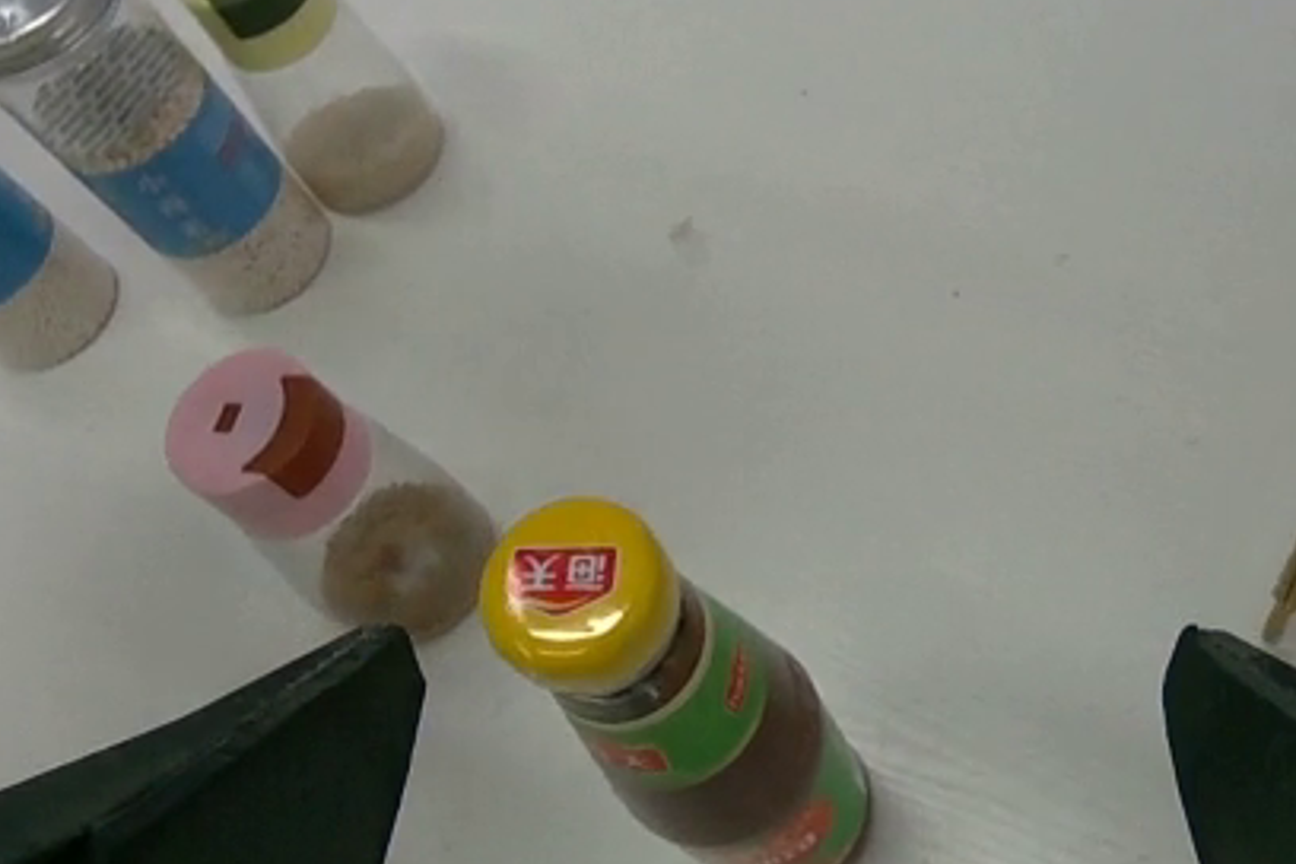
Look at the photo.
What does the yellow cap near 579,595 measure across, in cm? Something like 3.5 centimeters.
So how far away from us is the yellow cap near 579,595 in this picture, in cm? About 21.7 centimeters from the camera.
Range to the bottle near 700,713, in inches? About 9.7 inches.
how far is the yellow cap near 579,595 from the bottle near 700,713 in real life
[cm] Roughly 4.4 centimeters in a straight line.
